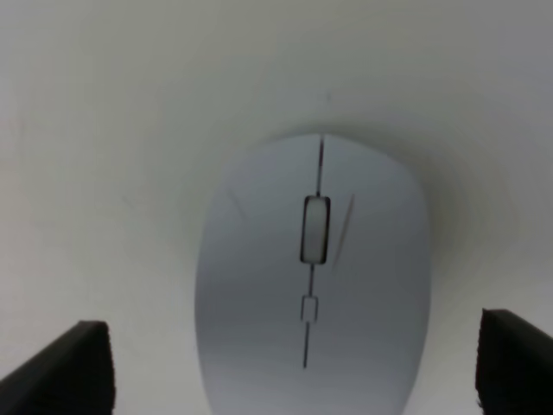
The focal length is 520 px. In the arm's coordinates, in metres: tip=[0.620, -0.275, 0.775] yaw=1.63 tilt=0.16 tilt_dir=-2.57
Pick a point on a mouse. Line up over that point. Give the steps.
Mouse: pixel (312, 277)
Spot straight below the gripper: (290, 317)
Offset right in the picture ≈ 0.006 m
Offset up in the picture ≈ 0.011 m
Picture right, in the arm's axes = (cos(yaw), sin(yaw)) = (cos(1.63), sin(1.63)) = (-0.059, 0.998)
Picture up, in the arm's axes = (-sin(yaw), cos(yaw)) = (-0.998, -0.059)
Move = offset right * picture right + offset up * picture up = 0.006 * (-0.059, 0.998) + 0.011 * (-0.998, -0.059) = (-0.011, 0.005) m
New position = tip + move = (0.620, -0.275) + (-0.011, 0.005) = (0.609, -0.270) m
Distance to move = sqrt((-0.011)^2 + 0.005^2) = 0.012 m
Already lined up (within 0.02 m)? 0.012 < 0.02, so yes
